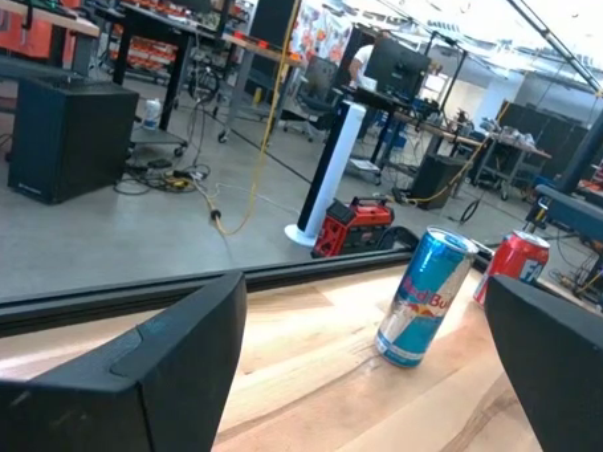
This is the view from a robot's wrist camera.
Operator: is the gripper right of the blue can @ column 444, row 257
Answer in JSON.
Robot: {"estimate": false}
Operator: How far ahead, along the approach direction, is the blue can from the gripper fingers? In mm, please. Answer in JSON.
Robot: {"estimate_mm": 250}
